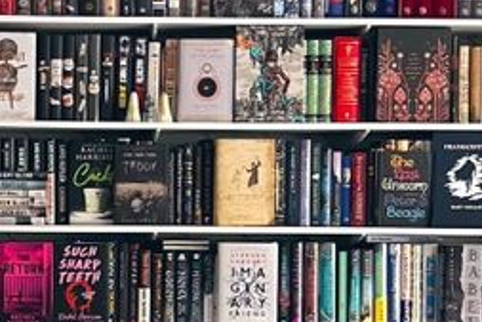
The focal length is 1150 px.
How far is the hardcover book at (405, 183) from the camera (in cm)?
337.5
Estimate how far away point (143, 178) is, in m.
3.38
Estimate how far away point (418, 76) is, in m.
3.35
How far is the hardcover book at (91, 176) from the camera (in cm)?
343.4
